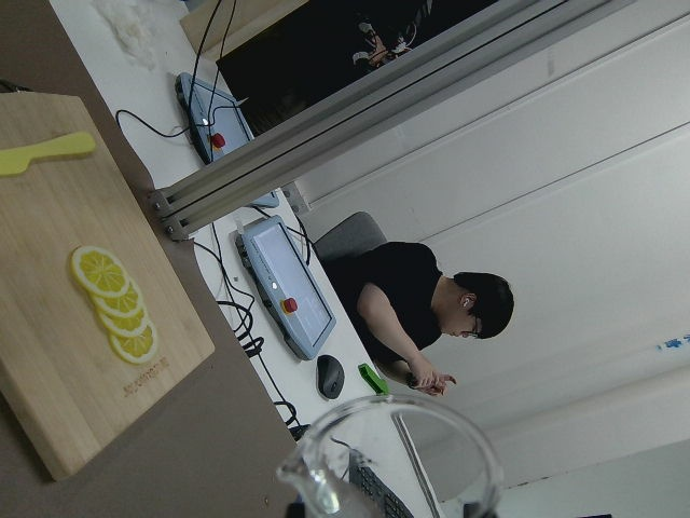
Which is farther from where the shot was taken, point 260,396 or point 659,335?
point 659,335

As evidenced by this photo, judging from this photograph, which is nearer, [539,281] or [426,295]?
[426,295]

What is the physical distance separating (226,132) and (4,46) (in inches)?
22.96

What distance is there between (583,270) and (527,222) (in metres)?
0.36

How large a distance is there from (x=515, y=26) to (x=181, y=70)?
2.687ft

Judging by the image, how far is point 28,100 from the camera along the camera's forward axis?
0.49 meters

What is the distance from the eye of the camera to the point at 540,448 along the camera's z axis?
2192 mm

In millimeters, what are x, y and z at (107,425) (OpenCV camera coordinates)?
(-201, 142, 419)

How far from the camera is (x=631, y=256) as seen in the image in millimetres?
2362

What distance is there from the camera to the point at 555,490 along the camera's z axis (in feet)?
6.54

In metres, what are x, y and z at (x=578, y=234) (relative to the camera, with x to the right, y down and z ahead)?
(1.109, -0.108, 2.381)

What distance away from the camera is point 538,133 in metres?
2.29

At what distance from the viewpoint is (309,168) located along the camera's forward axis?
22.21 inches

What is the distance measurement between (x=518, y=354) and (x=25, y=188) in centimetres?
251.6

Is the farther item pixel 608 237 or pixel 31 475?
pixel 608 237

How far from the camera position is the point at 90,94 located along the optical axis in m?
0.60

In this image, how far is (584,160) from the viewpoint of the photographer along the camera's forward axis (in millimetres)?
2287

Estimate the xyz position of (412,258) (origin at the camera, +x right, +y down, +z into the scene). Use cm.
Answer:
(20.9, 0.3, 157.5)

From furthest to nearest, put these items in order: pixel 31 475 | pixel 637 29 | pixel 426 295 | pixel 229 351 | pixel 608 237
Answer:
1. pixel 608 237
2. pixel 637 29
3. pixel 426 295
4. pixel 229 351
5. pixel 31 475

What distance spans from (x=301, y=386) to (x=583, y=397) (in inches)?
71.73

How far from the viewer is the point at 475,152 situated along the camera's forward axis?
7.765 ft

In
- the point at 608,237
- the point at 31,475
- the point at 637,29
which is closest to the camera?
the point at 31,475
